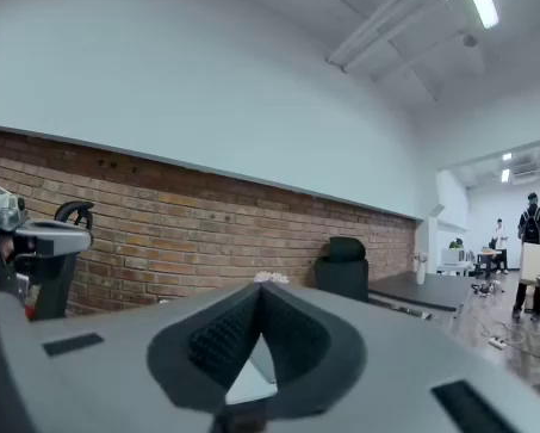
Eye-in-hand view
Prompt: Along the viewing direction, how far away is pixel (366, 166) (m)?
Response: 1.430 metres or so.

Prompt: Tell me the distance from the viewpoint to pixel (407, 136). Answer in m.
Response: Its depth is about 2.028 metres.

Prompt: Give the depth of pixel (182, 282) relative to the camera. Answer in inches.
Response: About 34.3 inches from the camera.

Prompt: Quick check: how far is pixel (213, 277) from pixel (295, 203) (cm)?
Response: Around 69.2 centimetres, point to point.

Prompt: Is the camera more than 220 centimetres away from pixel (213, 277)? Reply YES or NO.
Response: NO

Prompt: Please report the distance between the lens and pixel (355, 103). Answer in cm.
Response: The depth is 146.0 centimetres.

